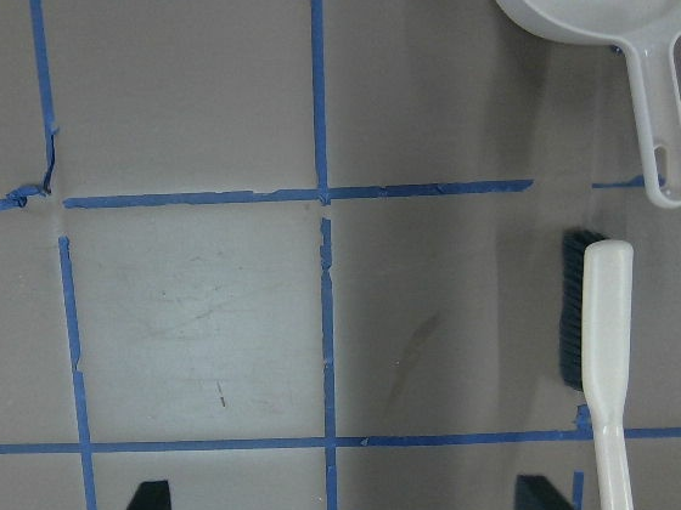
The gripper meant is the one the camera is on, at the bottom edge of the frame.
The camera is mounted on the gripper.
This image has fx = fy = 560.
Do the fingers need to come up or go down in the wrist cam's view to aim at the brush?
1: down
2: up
2
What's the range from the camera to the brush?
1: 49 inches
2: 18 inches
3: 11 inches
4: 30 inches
2
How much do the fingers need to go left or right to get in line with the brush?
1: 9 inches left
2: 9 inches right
2
